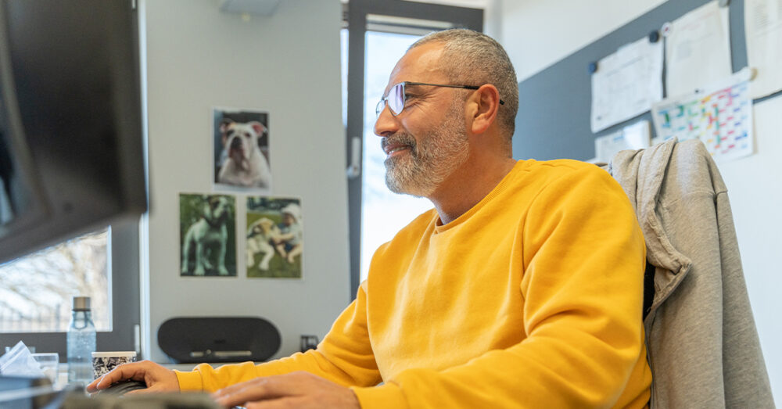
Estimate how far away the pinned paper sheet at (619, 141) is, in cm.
282.2
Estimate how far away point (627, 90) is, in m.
2.830
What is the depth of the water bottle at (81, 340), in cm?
219.5
